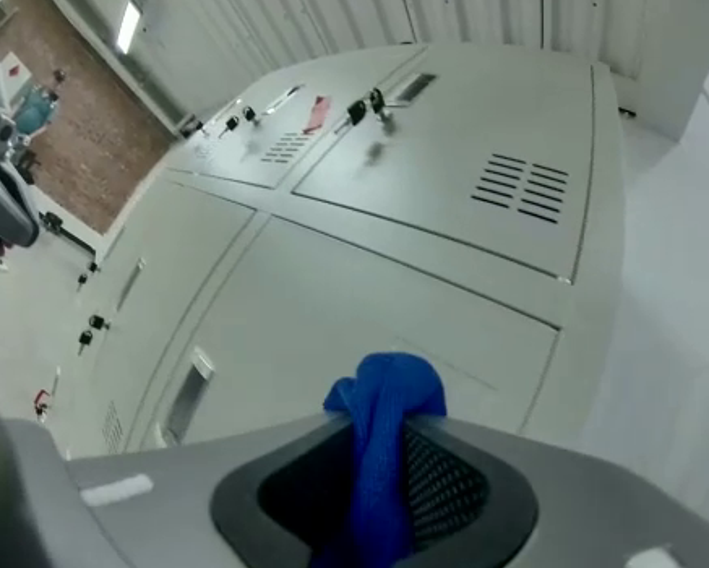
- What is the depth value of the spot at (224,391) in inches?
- 6.7 inches.
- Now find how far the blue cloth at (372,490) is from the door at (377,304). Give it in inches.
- Roughly 4.0 inches.
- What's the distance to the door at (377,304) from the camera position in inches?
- Approximately 6.0 inches.
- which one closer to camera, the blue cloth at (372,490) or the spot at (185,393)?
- That's the blue cloth at (372,490).
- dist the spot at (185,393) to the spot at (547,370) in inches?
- The distance is about 10.6 inches.
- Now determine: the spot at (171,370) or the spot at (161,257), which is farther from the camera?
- It's the spot at (161,257).
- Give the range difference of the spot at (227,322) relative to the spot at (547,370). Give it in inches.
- 4.0 inches farther.
